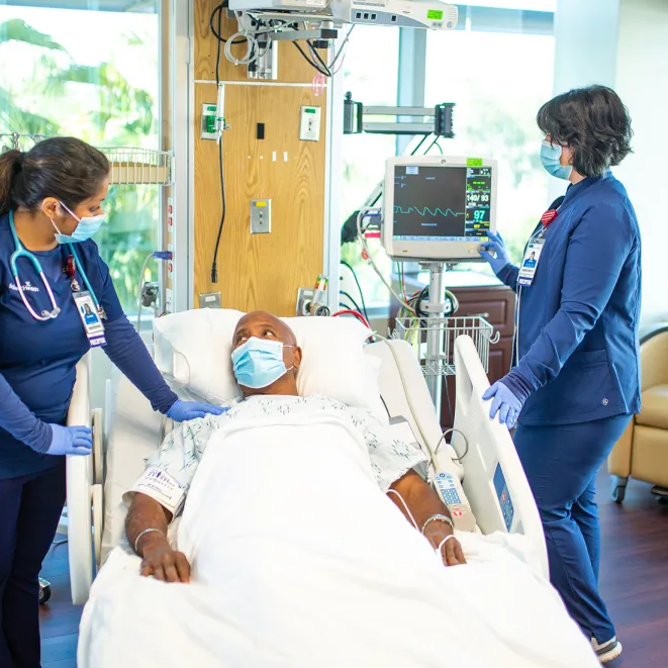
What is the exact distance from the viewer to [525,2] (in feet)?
15.3

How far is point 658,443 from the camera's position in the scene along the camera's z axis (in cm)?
359

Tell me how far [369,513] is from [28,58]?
2.62 meters

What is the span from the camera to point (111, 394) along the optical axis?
108 inches

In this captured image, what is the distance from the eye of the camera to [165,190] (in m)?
3.27

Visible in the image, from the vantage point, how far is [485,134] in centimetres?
474

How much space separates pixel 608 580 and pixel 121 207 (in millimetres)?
2367

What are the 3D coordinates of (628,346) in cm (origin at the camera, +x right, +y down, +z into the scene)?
(76, 3, 242)

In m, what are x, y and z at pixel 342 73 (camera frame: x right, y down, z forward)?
(0.03, -0.91, 3.30)

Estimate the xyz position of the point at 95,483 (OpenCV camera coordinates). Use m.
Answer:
(-0.60, 0.38, 2.37)

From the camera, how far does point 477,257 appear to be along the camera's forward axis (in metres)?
2.91

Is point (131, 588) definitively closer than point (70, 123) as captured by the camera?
Yes

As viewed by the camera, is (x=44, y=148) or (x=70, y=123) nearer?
(x=44, y=148)

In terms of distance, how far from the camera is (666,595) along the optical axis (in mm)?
2954

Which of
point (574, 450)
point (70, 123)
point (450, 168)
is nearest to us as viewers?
point (574, 450)

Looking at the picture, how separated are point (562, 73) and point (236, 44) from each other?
214 centimetres

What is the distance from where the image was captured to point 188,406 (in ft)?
7.77

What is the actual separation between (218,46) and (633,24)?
2240mm

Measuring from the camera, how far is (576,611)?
2.52 m

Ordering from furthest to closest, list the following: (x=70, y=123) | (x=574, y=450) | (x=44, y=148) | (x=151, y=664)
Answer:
1. (x=70, y=123)
2. (x=574, y=450)
3. (x=44, y=148)
4. (x=151, y=664)

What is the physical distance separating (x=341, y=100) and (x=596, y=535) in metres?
1.69

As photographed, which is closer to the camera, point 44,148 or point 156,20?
point 44,148

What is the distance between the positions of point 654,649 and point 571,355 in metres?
0.91
